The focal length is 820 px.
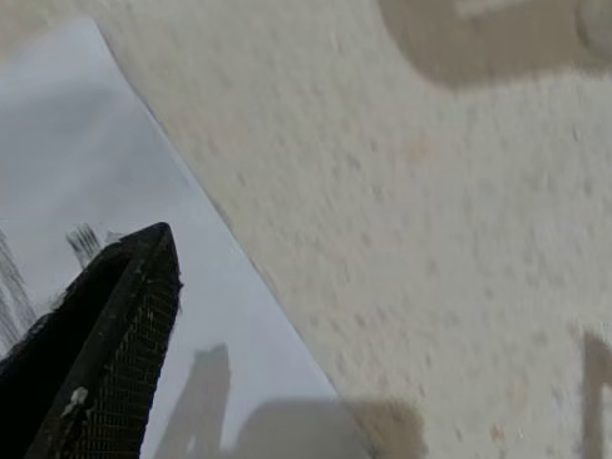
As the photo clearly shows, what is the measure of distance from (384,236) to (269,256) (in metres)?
0.038

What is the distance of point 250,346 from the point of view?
9.91 inches

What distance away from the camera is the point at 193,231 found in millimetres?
275

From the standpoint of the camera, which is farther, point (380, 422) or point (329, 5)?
point (329, 5)

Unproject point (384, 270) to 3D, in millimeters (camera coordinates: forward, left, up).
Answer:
(252, -25, -13)

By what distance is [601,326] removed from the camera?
0.224 metres

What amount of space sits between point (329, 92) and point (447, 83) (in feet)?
0.136

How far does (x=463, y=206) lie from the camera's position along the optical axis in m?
0.254

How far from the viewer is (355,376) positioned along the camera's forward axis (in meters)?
0.240

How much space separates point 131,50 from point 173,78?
0.079ft

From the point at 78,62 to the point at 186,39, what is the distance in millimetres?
41

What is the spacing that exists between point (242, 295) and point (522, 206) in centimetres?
9.2

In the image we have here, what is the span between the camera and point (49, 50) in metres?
0.329

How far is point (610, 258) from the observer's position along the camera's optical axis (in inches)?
9.13

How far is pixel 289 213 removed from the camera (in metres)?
0.271

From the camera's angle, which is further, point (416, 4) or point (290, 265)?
point (416, 4)

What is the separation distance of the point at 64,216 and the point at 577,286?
0.174 meters

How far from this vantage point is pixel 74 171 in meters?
0.299

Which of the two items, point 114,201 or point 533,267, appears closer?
point 533,267

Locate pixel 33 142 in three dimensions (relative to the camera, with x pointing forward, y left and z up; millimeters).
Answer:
(310, 96, 31)

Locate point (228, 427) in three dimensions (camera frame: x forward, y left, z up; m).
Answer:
(0.242, 0.022, -0.058)

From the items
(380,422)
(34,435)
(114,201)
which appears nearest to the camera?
(34,435)

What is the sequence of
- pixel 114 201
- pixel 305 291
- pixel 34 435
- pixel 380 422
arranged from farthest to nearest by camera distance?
pixel 114 201 > pixel 305 291 > pixel 380 422 > pixel 34 435
